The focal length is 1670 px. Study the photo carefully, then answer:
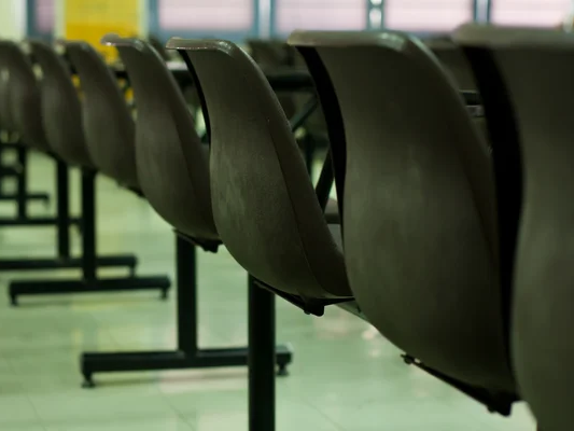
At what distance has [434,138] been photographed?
178 centimetres

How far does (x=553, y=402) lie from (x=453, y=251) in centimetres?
40

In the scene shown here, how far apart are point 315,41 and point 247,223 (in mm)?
710

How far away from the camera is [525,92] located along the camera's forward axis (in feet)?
4.50

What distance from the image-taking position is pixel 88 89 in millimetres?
4705

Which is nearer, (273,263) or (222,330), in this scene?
(273,263)

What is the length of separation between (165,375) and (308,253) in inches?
81.4

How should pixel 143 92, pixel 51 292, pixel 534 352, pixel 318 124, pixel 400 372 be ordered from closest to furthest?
pixel 534 352 → pixel 143 92 → pixel 400 372 → pixel 51 292 → pixel 318 124

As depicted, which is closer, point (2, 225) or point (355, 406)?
point (355, 406)

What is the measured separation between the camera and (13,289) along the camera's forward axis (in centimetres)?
581

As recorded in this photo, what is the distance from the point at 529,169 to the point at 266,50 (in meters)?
7.73

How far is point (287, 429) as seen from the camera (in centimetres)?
380

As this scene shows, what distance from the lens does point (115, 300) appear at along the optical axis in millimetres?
5984

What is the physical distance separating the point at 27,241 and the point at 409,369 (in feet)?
11.9

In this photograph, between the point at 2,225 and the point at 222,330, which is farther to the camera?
the point at 2,225

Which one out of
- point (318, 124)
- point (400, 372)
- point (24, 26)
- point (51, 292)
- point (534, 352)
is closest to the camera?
point (534, 352)

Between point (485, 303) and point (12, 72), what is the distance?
16.6ft

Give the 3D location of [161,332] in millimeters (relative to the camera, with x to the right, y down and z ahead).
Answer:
(-393, 364, 5192)

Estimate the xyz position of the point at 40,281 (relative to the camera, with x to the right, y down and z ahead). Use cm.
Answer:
(-88, 24, 595)

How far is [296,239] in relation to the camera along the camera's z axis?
2.48 meters

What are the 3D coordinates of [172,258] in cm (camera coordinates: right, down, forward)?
(-50, 19, 730)

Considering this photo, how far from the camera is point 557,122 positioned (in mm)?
1353

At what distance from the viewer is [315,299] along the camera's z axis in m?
2.58
